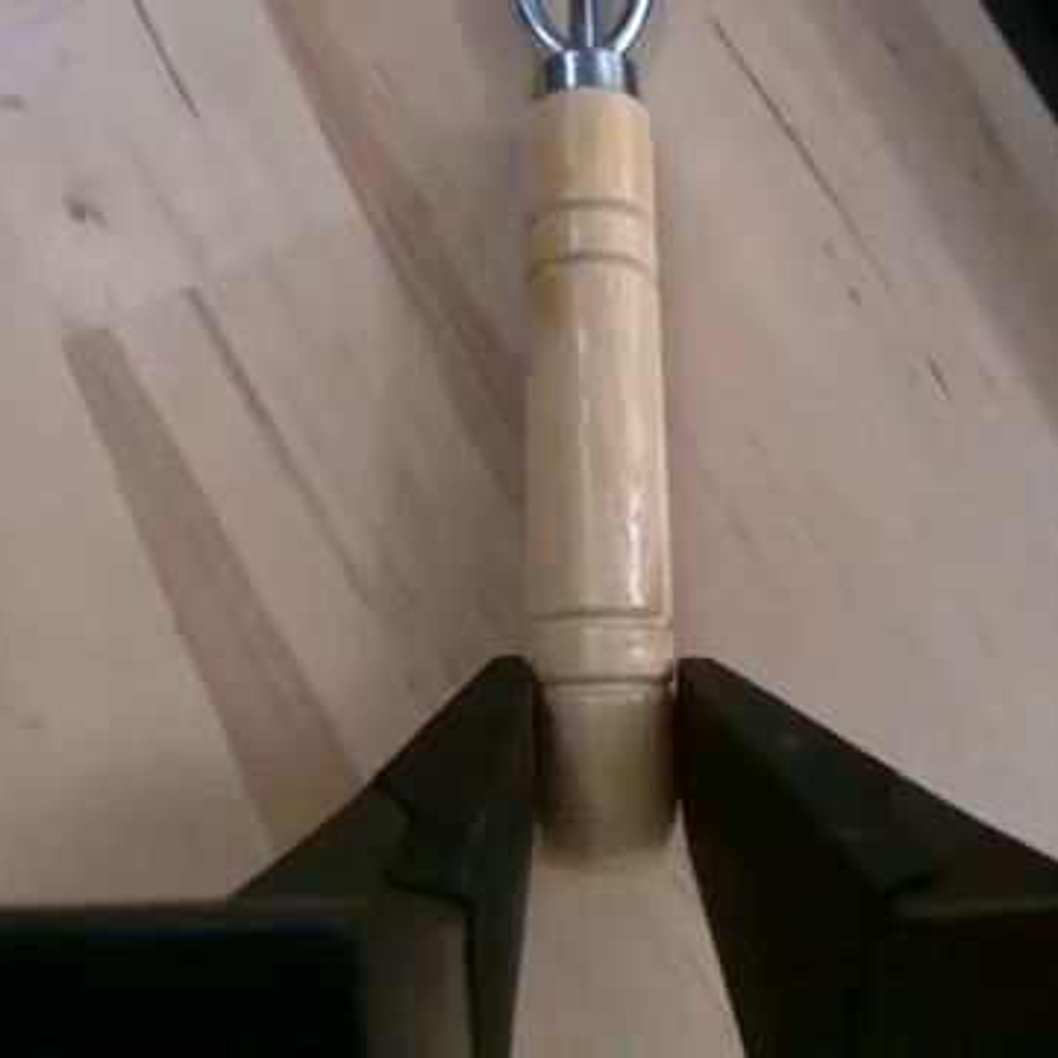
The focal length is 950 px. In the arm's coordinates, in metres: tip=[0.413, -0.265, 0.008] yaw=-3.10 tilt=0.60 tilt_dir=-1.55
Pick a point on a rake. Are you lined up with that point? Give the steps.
Rake: at (595, 442)
Going straight down, the gripper lands at: (618, 687)
Error right in the image ≈ -0.004 m
Error up in the image ≈ 0.026 m
Image right, in the arm's axes = (cos(yaw), sin(yaw)) = (cos(-3.10), sin(-3.10)) = (-0.999, -0.042)
Image up, in the arm's axes = (-sin(yaw), cos(yaw)) = (0.042, -0.999)
Move = error right · image right + error up · image up = -0.004 · (-0.999, -0.042) + 0.026 · (0.042, -0.999) = (0.005, -0.026) m
New position = tip + move = (0.413, -0.265) + (0.005, -0.026) = (0.418, -0.291) m
Length of the move = √(0.005² + (-0.026)²) = 0.026 m
Lined up (within 0.02 m)? 0.026 ≥ 0.02, so no
